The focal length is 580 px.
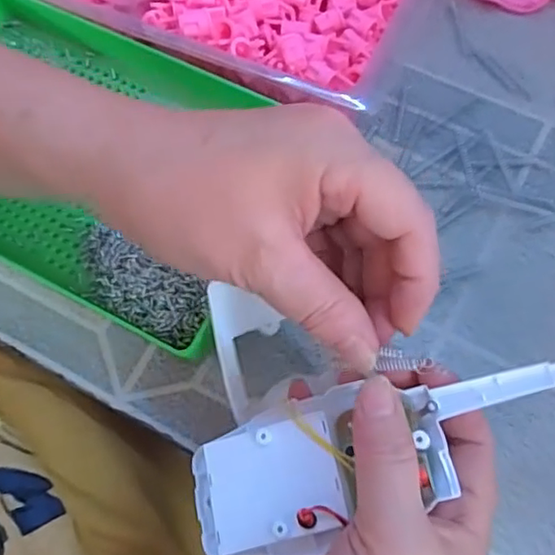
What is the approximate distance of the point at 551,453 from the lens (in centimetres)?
28.1

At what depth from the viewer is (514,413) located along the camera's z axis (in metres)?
0.290

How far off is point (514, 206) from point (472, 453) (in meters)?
0.158

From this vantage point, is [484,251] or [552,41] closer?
[484,251]

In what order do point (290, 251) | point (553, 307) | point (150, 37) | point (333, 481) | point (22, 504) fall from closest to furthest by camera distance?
point (290, 251)
point (333, 481)
point (22, 504)
point (553, 307)
point (150, 37)

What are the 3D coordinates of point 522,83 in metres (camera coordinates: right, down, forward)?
(0.153, -0.120, 0.349)

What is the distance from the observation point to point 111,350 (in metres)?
0.333

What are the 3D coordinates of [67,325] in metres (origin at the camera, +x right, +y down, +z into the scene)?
(-0.119, 0.028, 0.341)

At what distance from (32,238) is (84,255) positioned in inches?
1.39

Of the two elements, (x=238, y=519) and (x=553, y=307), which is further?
(x=553, y=307)

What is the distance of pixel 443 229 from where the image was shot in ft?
1.065

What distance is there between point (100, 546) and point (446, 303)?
0.224 m

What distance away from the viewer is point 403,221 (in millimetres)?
195

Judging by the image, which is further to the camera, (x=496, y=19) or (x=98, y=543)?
(x=496, y=19)

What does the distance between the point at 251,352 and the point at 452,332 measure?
4.36 inches

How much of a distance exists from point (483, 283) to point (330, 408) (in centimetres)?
12.4

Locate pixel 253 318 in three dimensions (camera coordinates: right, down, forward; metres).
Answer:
(-0.011, 0.021, 0.288)

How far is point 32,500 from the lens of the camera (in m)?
0.282

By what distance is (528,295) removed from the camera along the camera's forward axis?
308 mm

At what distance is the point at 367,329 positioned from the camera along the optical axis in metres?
0.209

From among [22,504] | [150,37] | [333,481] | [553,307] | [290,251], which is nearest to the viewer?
[290,251]

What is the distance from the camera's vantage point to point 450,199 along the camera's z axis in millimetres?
330

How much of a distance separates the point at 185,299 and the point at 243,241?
0.121 m
